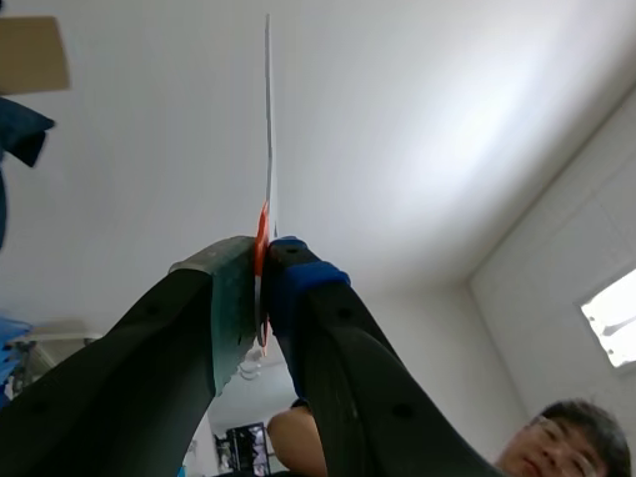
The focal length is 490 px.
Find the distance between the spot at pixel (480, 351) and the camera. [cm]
241.7 centimetres or so.

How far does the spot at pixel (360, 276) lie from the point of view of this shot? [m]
Maybe 2.165 metres.

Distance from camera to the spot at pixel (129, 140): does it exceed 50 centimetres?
Yes.

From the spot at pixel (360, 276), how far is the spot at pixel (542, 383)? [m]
Approximately 0.908 metres.

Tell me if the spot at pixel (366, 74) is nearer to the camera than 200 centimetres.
Yes.

